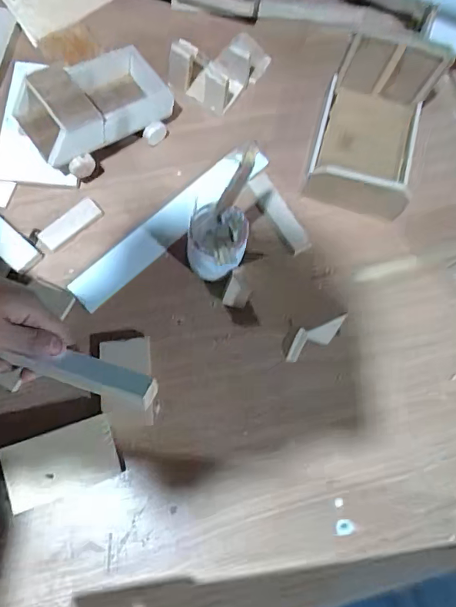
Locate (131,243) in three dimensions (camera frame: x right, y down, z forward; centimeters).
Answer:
(-11.8, -7.4, 57.0)

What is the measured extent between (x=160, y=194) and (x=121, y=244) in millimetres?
81

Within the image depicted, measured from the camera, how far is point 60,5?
65.3cm

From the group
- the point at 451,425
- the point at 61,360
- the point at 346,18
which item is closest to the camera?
the point at 61,360

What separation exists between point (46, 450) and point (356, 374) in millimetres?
349

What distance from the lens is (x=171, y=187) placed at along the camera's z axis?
1.943 feet

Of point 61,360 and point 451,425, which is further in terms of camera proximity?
point 451,425

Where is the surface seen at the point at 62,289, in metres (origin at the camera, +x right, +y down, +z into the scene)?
(-0.196, -0.017, 0.550)

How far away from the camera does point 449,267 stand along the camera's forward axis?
58.8cm

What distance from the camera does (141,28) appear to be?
677mm

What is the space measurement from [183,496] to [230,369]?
5.70 inches

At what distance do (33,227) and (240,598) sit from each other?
46.8cm

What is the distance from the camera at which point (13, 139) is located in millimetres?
561

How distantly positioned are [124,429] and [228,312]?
0.575 ft

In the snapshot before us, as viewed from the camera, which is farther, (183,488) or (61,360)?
(183,488)

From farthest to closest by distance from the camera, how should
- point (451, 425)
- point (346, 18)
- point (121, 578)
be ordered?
point (346, 18) → point (451, 425) → point (121, 578)

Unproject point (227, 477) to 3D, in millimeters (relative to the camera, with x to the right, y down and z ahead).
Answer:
(-2, 186, 513)

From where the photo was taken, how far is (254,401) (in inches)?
21.19

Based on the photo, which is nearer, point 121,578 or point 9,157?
point 121,578

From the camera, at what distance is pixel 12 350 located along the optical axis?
375mm

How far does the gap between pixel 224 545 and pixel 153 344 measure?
22.3 centimetres

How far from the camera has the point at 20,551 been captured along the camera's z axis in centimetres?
47.5

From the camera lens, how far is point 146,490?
50.4 centimetres
